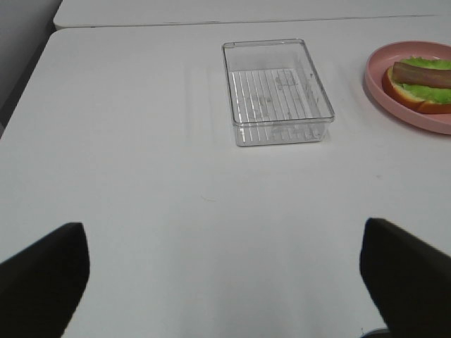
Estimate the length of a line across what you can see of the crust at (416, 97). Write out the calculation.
Physical span ≈ 9.9 cm
Edges: (383, 77), (441, 113)
Span in pixels = √((441 − 383)² + (113 − 77)²) = 68 px
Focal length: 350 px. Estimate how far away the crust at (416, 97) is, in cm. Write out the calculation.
Distance from the camera = focal length × physical span / span in pixels = 350 × 9.9 / 68 = 51.0 cm
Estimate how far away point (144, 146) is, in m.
0.479
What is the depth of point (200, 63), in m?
0.610
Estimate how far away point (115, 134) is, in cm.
49.4
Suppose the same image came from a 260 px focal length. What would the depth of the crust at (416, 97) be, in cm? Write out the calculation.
Distance from the camera = focal length × physical span / span in pixels = 260 × 9.9 / 68 = 37.9 cm
